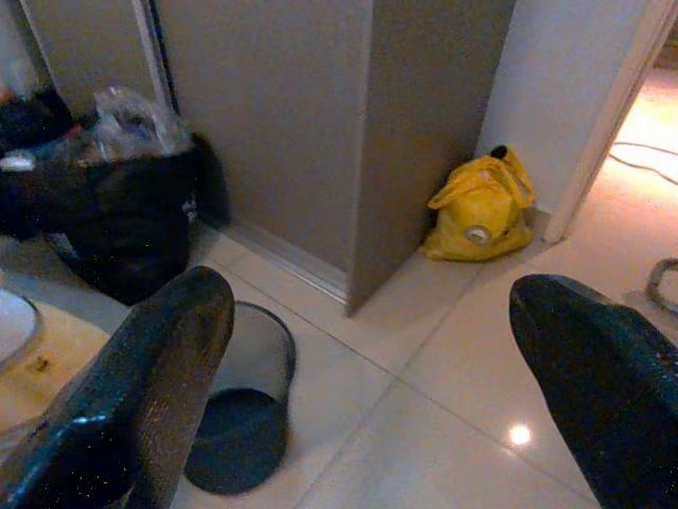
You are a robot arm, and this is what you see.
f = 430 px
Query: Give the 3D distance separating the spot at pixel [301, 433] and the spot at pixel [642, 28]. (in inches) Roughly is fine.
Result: 42 in
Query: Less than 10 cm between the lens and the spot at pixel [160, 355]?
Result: yes
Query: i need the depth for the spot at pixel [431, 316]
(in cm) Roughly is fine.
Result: 100 cm
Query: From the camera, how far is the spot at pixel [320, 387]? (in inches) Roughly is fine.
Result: 35 in
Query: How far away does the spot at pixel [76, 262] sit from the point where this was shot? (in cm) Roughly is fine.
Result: 103 cm
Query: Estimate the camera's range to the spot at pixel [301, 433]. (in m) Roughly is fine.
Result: 0.82 m
